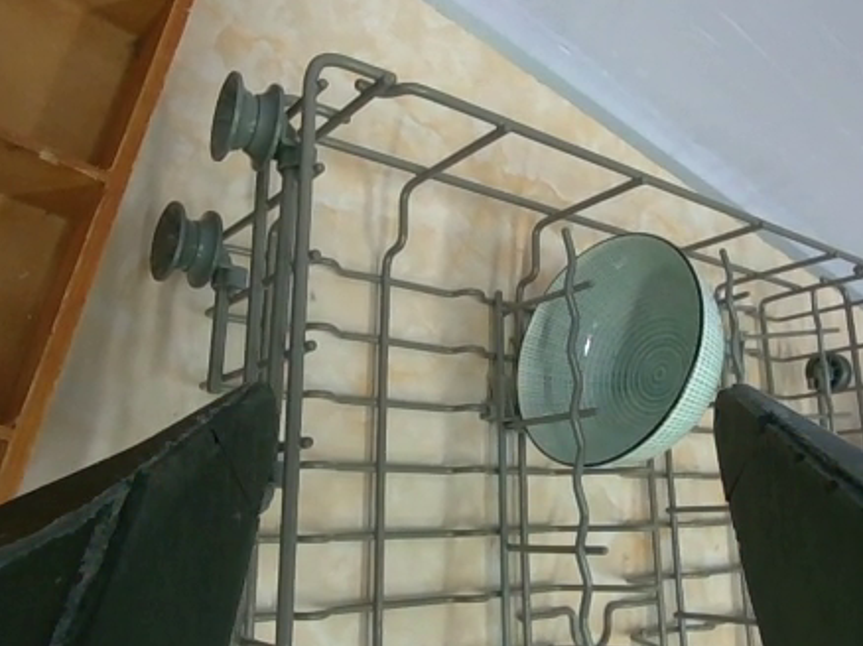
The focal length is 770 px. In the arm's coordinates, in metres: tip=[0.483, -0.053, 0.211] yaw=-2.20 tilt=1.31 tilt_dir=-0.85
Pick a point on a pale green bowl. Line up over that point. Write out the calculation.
Pale green bowl: at (649, 337)
Where the gripper would land: (286, 463)
Gap right in the image: about 0.186 m
Gap up in the image: about 0.081 m
Image right, in the arm's axes = (cos(yaw), sin(yaw)) = (cos(-2.20), sin(-2.20)) = (-0.589, -0.808)
Image up, in the arm's axes = (-sin(yaw), cos(yaw)) = (0.808, -0.589)
Move = gap right * image right + gap up * image up = 0.186 * (-0.589, -0.808) + 0.081 * (0.808, -0.589) = (-0.044, -0.198) m
New position = tip + move = (0.483, -0.053) + (-0.044, -0.198) = (0.439, -0.251) m
Distance to move = sqrt((-0.044)^2 + (-0.198)^2) = 0.203 m
Lined up to begin with (within 0.02 m)? 0.203 >= 0.02, so no
